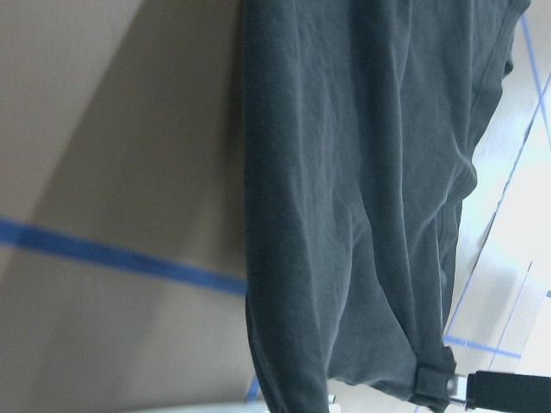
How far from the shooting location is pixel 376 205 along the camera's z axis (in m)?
0.285

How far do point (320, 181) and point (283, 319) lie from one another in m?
0.096

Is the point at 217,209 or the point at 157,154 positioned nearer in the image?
the point at 157,154

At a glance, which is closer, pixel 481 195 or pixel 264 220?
pixel 264 220

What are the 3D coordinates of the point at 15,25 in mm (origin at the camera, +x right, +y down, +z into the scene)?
(-90, -63, 137)

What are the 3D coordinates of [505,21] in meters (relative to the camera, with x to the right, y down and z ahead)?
(0.235, -0.192, 0.408)

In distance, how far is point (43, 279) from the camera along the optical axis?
0.165 m

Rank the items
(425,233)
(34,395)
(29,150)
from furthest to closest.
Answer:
(425,233)
(34,395)
(29,150)

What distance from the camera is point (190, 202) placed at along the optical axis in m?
0.207

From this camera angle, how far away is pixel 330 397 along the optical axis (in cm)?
36.7

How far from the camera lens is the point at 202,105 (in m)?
0.196

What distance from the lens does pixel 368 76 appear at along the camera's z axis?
0.255 m

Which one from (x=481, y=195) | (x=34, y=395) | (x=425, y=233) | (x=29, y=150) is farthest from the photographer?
(x=481, y=195)

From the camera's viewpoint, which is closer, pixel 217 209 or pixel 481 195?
pixel 217 209

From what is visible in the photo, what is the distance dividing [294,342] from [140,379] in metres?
0.098

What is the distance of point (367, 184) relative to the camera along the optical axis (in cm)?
27.6

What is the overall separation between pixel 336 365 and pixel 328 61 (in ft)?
0.708

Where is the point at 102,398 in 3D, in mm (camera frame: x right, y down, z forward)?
(-87, 95, 200)

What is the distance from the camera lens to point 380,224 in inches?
11.54

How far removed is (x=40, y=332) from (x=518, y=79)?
0.589 m

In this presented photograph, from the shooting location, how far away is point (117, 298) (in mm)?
191

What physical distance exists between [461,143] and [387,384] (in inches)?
9.29

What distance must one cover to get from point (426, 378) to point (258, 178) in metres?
0.305
